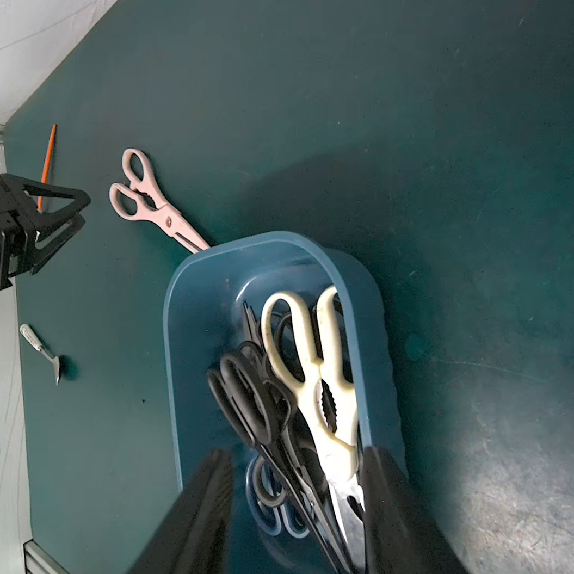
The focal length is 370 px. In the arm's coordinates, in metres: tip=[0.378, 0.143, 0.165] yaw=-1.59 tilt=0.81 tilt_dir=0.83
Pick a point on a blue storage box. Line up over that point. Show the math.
Blue storage box: at (277, 566)
Where the gripper would land: (446, 368)
Offset right in the picture ≈ -0.120 m
Offset up in the picture ≈ -0.156 m
Picture right, in the arm's axes = (cos(yaw), sin(yaw)) = (cos(-1.59), sin(-1.59)) = (-0.019, -1.000)
Picture up, in the arm's axes = (-sin(yaw), cos(yaw)) = (1.000, -0.019)
Move = offset right × picture right + offset up × picture up = -0.120 × (-0.019, -1.000) + (-0.156) × (1.000, -0.019) = (-0.154, 0.123) m
Target = tip + move = (0.378, 0.143) + (-0.154, 0.123) = (0.224, 0.266) m
Distance to move = √((-0.154)² + 0.123²) = 0.197 m
Lined up already (within 0.02 m)? 0.197 ≥ 0.02, so no
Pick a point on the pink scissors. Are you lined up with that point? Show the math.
Pink scissors: at (153, 210)
Where the gripper would land: (446, 368)
Offset right in the picture ≈ -0.285 m
Offset up in the picture ≈ 0.117 m
Picture right, in the arm's axes = (cos(yaw), sin(yaw)) = (cos(-1.59), sin(-1.59)) = (-0.019, -1.000)
Picture up, in the arm's axes = (-sin(yaw), cos(yaw)) = (1.000, -0.019)
Move = offset right × picture right + offset up × picture up = -0.285 × (-0.019, -1.000) + 0.117 × (1.000, -0.019) = (0.122, 0.283) m
Target = tip + move = (0.378, 0.143) + (0.122, 0.283) = (0.500, 0.426) m
Distance to move = √(0.122² + 0.283²) = 0.308 m
Lined up (within 0.02 m)? 0.308 ≥ 0.02, so no
